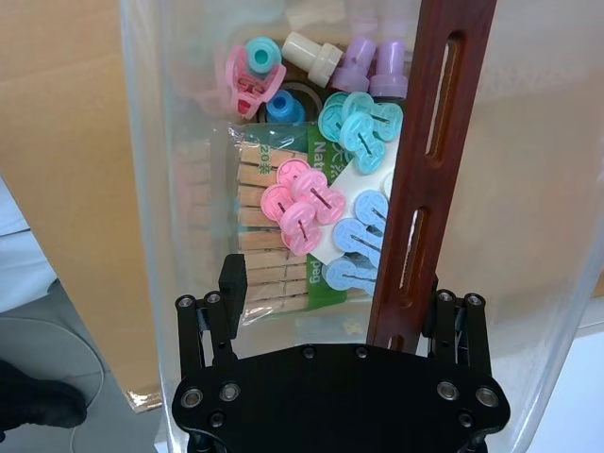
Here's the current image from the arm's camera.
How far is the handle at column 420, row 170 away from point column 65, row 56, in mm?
approx. 255 mm
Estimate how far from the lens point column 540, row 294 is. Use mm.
approx. 366 mm
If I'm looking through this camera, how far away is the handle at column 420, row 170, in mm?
approx. 128 mm
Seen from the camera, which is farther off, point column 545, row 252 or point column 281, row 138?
point column 545, row 252
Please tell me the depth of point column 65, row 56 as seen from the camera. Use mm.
approx. 250 mm
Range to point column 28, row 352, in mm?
approx. 930 mm
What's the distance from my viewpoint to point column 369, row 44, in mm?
approx. 254 mm
